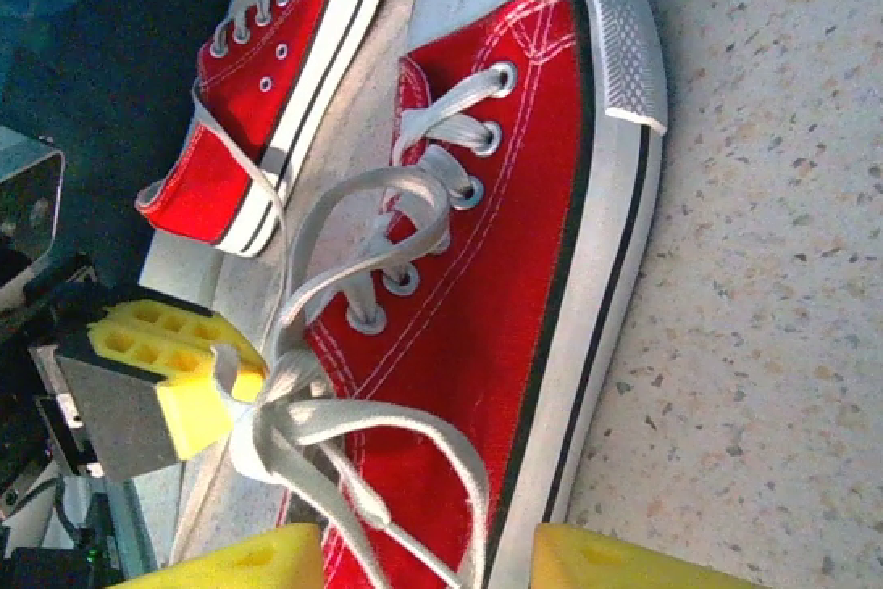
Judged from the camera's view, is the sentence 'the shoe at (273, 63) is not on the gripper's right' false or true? True
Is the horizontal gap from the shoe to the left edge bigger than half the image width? No
